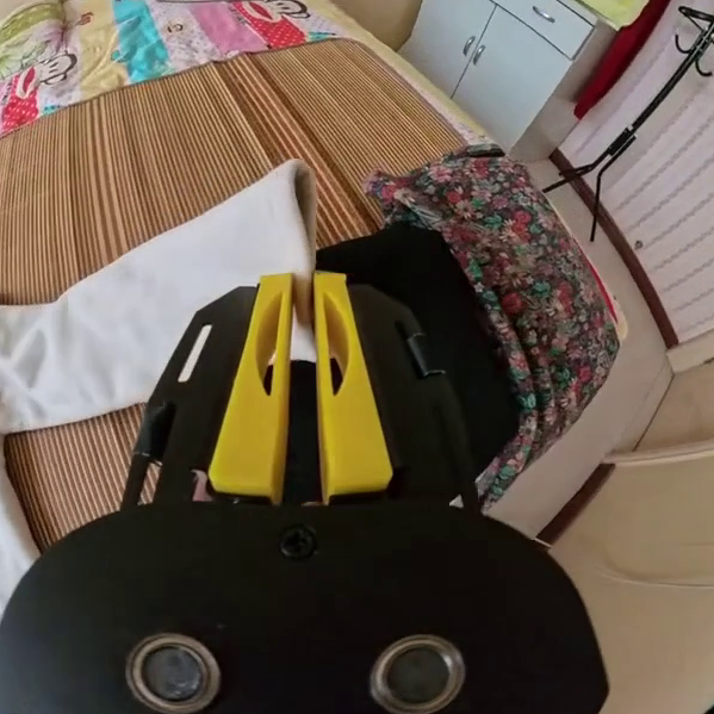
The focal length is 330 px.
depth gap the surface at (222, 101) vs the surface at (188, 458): 393 millimeters
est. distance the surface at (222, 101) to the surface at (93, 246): 358 millimeters
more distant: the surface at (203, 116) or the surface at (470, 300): the surface at (203, 116)
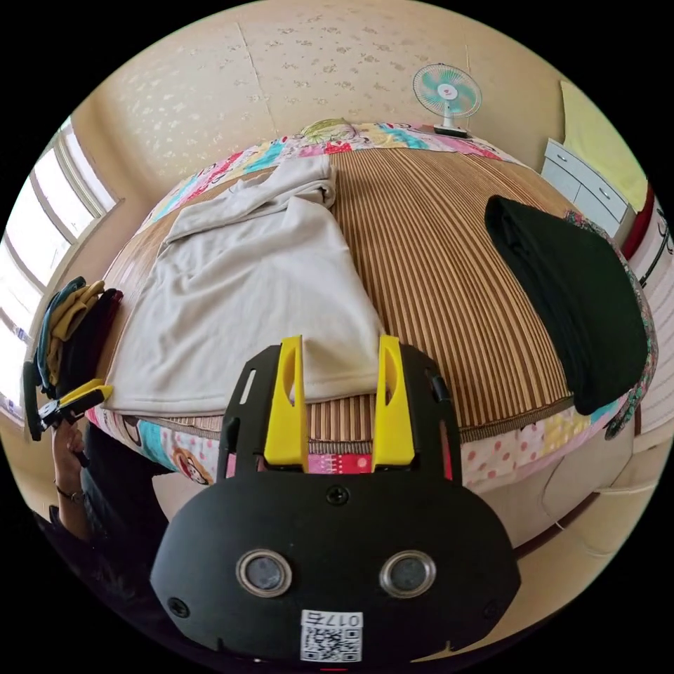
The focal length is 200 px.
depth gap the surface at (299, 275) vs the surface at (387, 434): 162 millimeters
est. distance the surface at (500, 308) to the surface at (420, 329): 118 millimeters
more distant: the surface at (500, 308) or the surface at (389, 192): the surface at (389, 192)
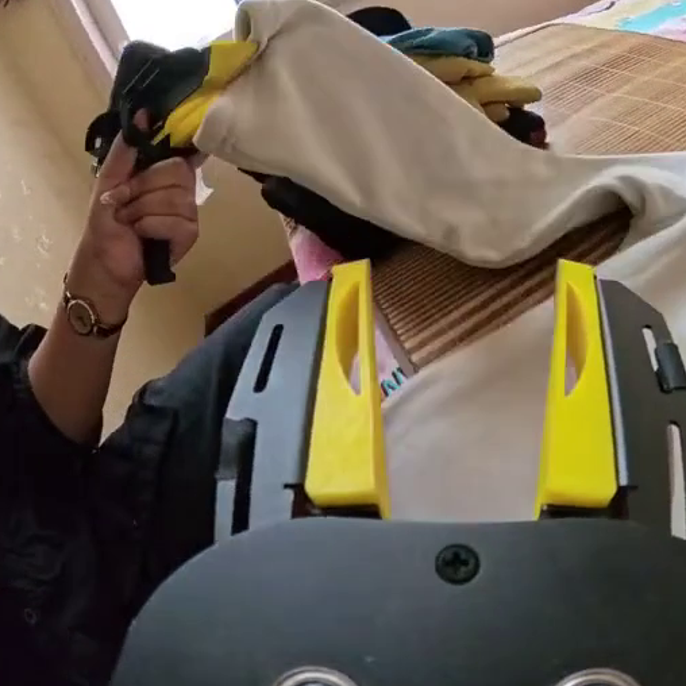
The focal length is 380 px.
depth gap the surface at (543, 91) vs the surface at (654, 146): 212 millimeters
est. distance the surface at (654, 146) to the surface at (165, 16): 1718 millimeters
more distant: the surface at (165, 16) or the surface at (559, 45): the surface at (165, 16)
